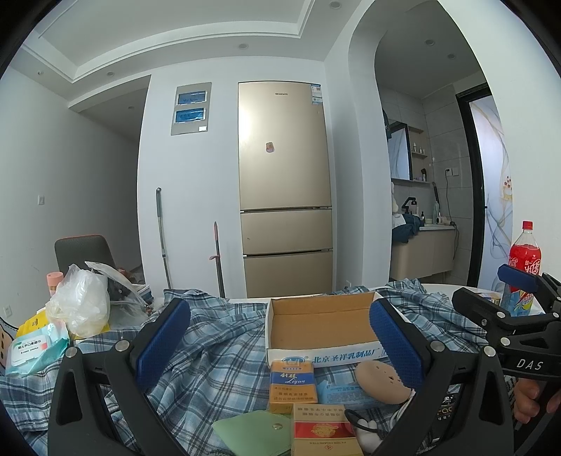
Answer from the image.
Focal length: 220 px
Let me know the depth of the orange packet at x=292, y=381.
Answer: About 21.8 centimeters.
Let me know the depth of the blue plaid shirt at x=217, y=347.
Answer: About 31.9 centimeters.
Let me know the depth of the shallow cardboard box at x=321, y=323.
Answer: About 40.3 centimeters.
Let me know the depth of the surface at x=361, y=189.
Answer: About 135.5 centimeters.
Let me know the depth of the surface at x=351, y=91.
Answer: About 125.6 centimeters.
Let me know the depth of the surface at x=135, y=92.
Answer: About 162.3 centimeters.
